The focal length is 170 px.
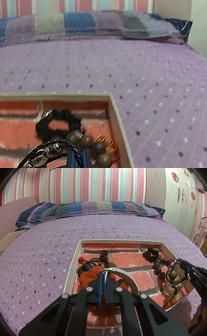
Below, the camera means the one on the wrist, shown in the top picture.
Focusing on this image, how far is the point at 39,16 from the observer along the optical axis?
2.832 ft

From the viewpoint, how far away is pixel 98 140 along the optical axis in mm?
219

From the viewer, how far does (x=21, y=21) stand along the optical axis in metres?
0.82

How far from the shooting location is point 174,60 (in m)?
0.65

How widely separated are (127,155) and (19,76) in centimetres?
35.3

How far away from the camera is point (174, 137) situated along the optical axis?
238 mm

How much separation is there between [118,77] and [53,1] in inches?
49.22

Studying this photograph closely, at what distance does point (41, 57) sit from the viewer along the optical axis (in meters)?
0.56

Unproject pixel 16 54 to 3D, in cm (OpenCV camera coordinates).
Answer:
(-35.1, -13.3, 61.2)

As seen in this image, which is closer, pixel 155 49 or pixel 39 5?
pixel 155 49

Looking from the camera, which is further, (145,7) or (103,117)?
(145,7)

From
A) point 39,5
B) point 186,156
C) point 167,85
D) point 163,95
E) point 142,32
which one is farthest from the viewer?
point 39,5

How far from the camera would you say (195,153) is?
0.21 metres

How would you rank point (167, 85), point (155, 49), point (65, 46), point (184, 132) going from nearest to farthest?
1. point (184, 132)
2. point (167, 85)
3. point (65, 46)
4. point (155, 49)

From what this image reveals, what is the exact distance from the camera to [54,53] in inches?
23.97

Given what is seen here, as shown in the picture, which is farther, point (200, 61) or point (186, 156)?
point (200, 61)

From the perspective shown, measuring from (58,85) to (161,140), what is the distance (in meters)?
0.24

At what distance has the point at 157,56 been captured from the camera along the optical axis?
667 millimetres

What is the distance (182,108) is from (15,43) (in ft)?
2.69

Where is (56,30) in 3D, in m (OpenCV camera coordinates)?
(-0.241, -0.296, 0.834)

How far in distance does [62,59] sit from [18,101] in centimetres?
30.4

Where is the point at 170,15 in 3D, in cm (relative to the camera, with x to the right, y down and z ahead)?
(56.4, -57.8, 120.6)

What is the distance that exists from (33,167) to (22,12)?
1.55 m
